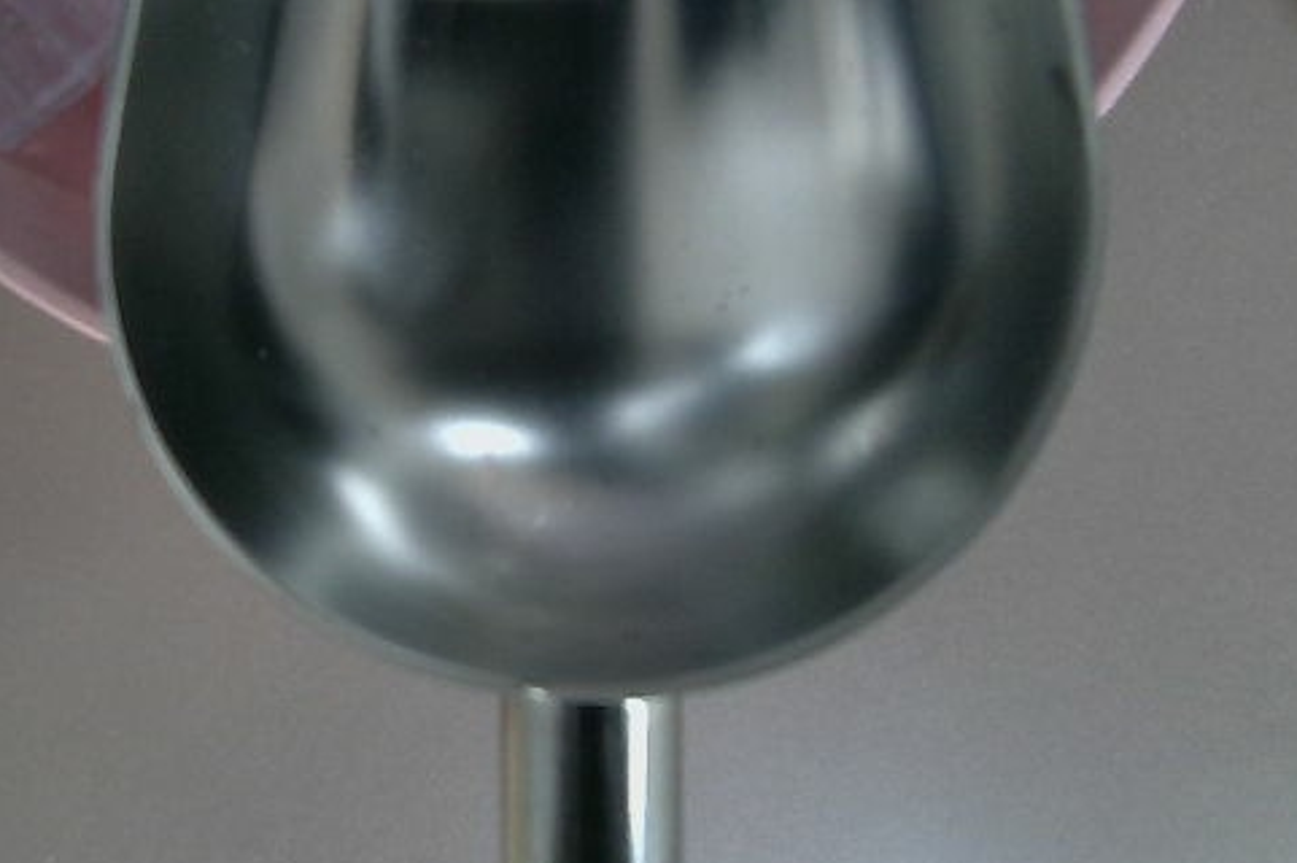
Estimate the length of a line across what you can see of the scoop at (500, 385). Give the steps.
Physical span ~ 9.4 cm
Edges: (130, 385), (1061, 385)
Span in the image = 1061 - 130 = 931 px
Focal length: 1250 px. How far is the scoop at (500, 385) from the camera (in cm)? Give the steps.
Distance = focal length * physical span / span in the image = 1250 * 9.4 / 931 = 12.6 cm
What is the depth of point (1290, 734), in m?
0.327
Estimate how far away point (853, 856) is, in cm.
31.4
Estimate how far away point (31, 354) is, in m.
0.248
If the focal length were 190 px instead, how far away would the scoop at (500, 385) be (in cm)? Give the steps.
Distance = focal length * physical span / span in the image = 190 * 9.4 / 931 = 1.9 cm
